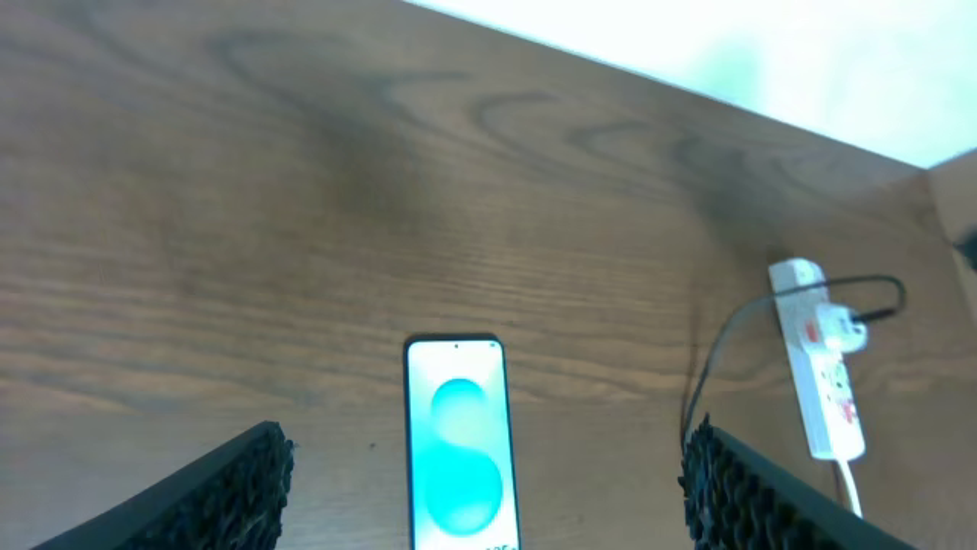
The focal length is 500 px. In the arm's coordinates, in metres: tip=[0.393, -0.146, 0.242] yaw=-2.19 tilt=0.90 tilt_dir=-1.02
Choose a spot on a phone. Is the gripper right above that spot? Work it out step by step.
Phone: pixel (455, 394)
Going straight down, the gripper lands at: (310, 452)
Gap right in the image ≈ 0.092 m
Gap up in the image ≈ 0.040 m
Image right, in the arm's axes = (cos(yaw), sin(yaw)) = (cos(-2.19), sin(-2.19)) = (-0.580, -0.814)
Image up, in the arm's axes = (-sin(yaw), cos(yaw)) = (0.814, -0.580)
Move = gap right × image right + gap up × image up = 0.092 × (-0.580, -0.814) + 0.040 × (0.814, -0.580) = (-0.021, -0.098) m
New position = tip + move = (0.393, -0.146) + (-0.021, -0.098) = (0.372, -0.244) m
Length of the move = √((-0.021)² + (-0.098)²) = 0.100 m
Lined up (within 0.02 m)? 0.100 ≥ 0.02, so no
